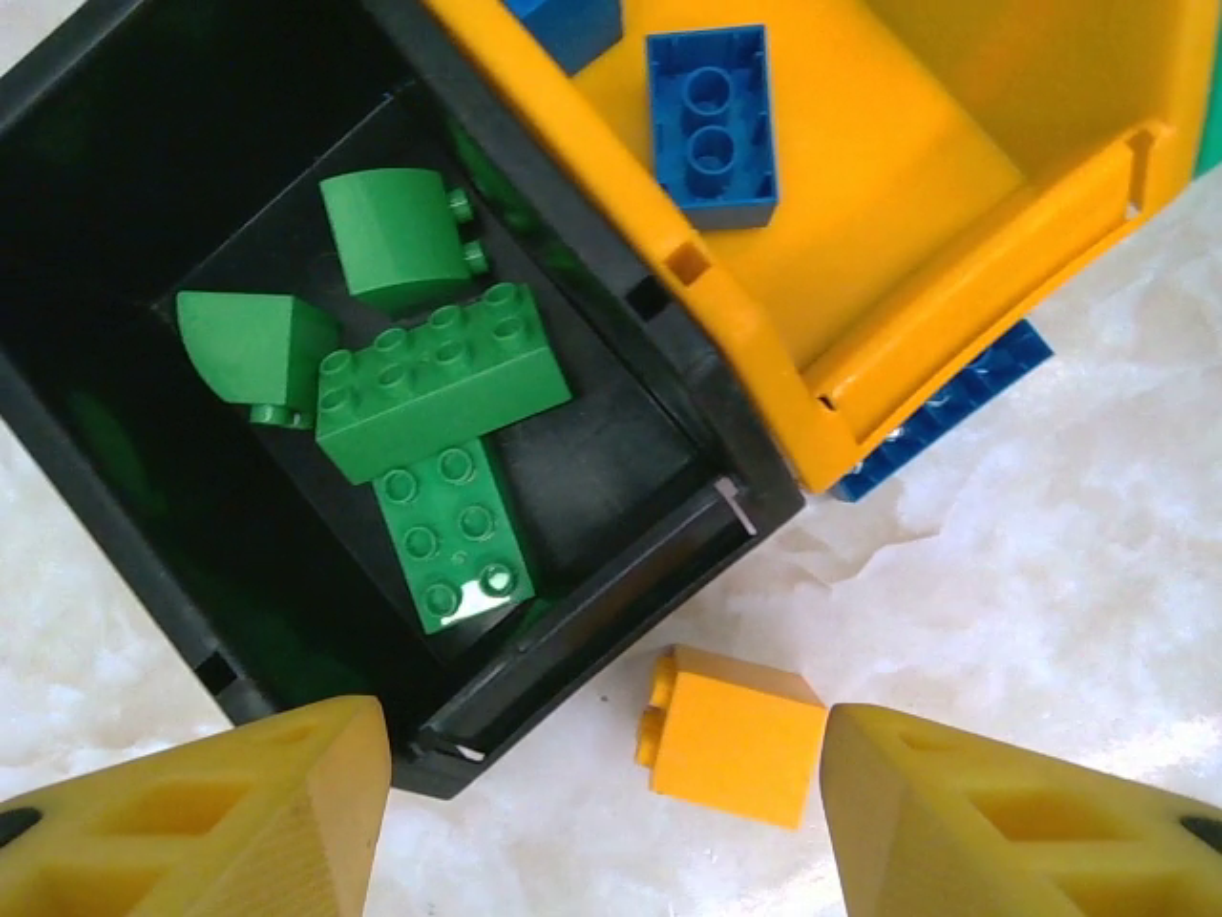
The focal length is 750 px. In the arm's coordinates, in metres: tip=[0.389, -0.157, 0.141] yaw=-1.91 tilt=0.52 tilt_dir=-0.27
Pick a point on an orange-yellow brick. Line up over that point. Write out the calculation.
Orange-yellow brick: pixel (736, 732)
Going straight down, the gripper lands at: (618, 627)
Gap right in the picture ≈ 0.030 m
Gap up in the picture ≈ -0.027 m
Picture right, in the arm's axes = (cos(yaw), sin(yaw)) = (cos(-1.91), sin(-1.91)) = (-0.333, -0.943)
Picture up, in the arm's axes = (-sin(yaw), cos(yaw)) = (0.943, -0.333)
Move = gap right × picture right + gap up × picture up = 0.030 × (-0.333, -0.943) + (-0.027) × (0.943, -0.333) = (-0.035, -0.019) m
Target = tip + move = (0.389, -0.157) + (-0.035, -0.019) = (0.354, -0.176) m
Distance to move = √((-0.035)² + (-0.019)²) = 0.040 m
Lined up already (within 0.02 m)? 0.040 ≥ 0.02, so no
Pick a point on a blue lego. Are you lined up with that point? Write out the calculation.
Blue lego: pixel (713, 119)
Going straight down, the gripper lands at: (618, 627)
Gap right in the picture ≈ 0.024 m
Gap up in the picture ≈ 0.130 m
Picture right, in the arm's axes = (cos(yaw), sin(yaw)) = (cos(-1.91), sin(-1.91)) = (-0.333, -0.943)
Picture up, in the arm's axes = (-sin(yaw), cos(yaw)) = (0.943, -0.333)
Move = gap right × picture right + gap up × picture up = 0.024 × (-0.333, -0.943) + 0.130 × (0.943, -0.333) = (0.115, -0.066) m
Target = tip + move = (0.389, -0.157) + (0.115, -0.066) = (0.504, -0.223) m
Distance to move = √(0.115² + (-0.066)²) = 0.133 m
Lined up (within 0.02 m)? 0.133 ≥ 0.02, so no
